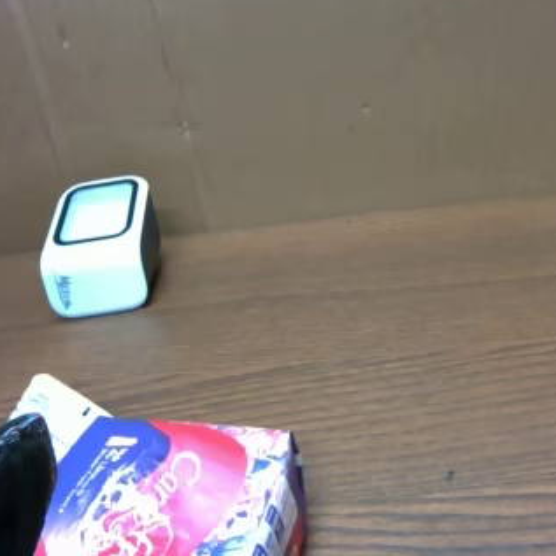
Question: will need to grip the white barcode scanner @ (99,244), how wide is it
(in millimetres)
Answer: 103 mm.

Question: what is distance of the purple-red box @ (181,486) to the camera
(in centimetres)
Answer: 25.2 cm.

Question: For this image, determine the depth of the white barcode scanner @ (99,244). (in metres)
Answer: 0.505 m.

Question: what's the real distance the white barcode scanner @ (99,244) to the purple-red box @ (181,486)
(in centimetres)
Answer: 30.6 cm.

